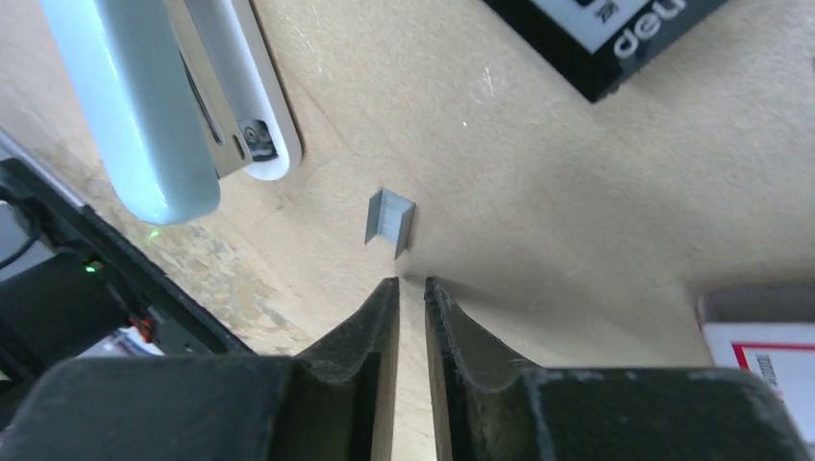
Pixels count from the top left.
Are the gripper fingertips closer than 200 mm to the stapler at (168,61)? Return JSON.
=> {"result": true}
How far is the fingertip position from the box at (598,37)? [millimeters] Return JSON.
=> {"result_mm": 109}
